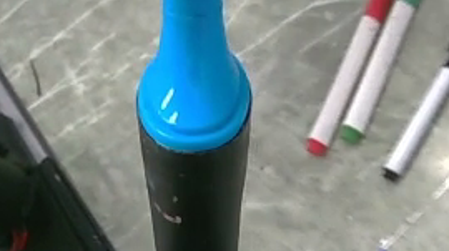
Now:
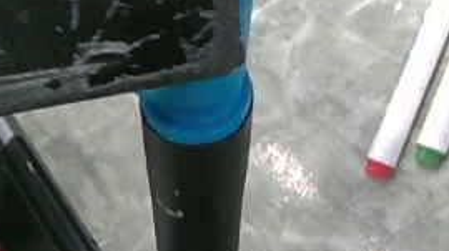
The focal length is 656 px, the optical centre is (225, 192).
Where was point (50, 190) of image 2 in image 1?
[71, 192]
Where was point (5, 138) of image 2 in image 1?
[39, 159]
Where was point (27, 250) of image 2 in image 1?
[47, 235]
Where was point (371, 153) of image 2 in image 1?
[311, 136]
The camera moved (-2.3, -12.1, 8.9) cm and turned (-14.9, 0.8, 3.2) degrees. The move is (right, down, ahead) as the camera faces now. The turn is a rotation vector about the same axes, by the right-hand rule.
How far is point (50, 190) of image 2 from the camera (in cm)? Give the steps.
In image 1: (71, 192)
Lens distortion: small
Corrected for the turn = (71, 192) rotated by (14.9, -0.8, -3.2) degrees = (51, 27)
Parallax in y = 27 − 190 = -163 px
Pixels from centre = 27 − 192 = -165 px
Depth = (focal length × move down − pixels from centre × move ahead) / parallax = (656 × (-12.1) − (-165) × 8.9) / (-163) = (-7937.6 − (-1468.5)) / (-163) = -6469.1 / (-163) = 39.7 cm
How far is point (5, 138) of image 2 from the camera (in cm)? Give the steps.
In image 1: (39, 159)
Lens distortion: small
Corrected for the turn = (39, 159) rotated by (14.9, -0.8, -3.2) degrees = (13, -7)
Parallax in y = -7 − 138 = -145 px
Pixels from centre = -7 − 192 = -199 px
Depth = (focal length × move down − pixels from centre × move ahead) / parallax = (656 × (-12.1) − (-199) × 8.9) / (-145) = (-7937.6 − (-1771.1)) / (-145) = -6166.5 / (-145) = 42.5 cm
